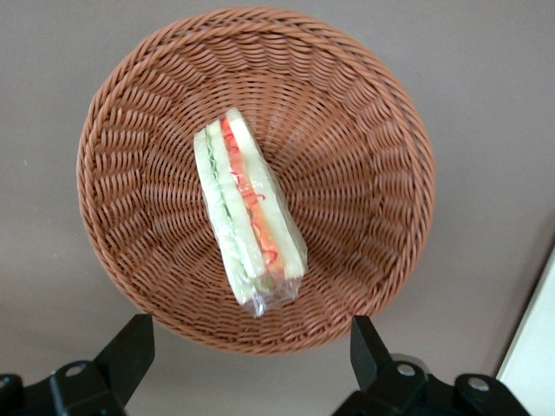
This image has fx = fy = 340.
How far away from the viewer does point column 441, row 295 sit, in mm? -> I'd estimate 353 mm.
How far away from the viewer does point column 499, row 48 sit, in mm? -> I'd estimate 284 mm.
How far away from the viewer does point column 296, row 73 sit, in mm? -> I'd estimate 276 mm.
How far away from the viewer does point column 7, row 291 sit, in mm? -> I'd estimate 374 mm.
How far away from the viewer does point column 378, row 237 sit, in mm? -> I'd estimate 308 mm.
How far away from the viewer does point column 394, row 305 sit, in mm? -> I'd estimate 359 mm.
